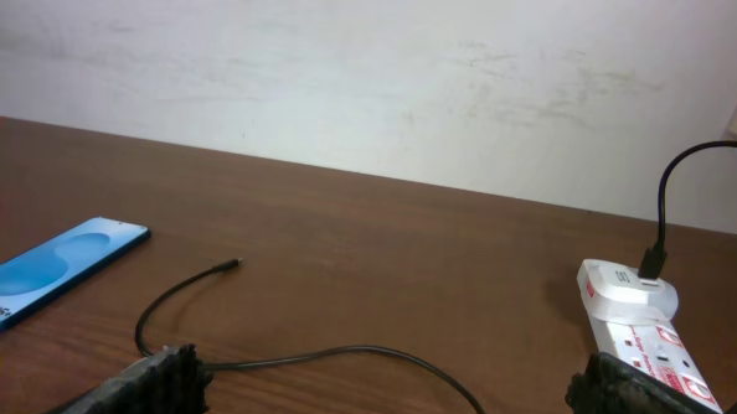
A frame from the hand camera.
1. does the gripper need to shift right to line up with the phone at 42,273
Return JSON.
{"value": false}
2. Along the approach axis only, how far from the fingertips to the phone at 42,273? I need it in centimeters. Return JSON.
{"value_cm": 22.9}
